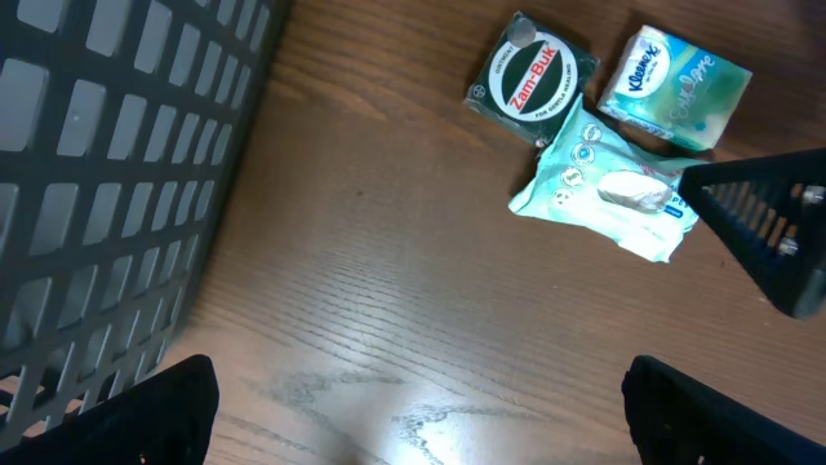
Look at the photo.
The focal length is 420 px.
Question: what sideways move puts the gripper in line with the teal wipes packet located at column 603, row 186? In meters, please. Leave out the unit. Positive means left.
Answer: -0.122

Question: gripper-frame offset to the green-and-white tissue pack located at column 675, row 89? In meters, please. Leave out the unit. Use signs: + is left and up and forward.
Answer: -0.161, 0.039, 0.200

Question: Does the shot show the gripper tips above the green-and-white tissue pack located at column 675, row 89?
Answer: no

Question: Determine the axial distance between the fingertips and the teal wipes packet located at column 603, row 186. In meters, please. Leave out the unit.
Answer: 0.187

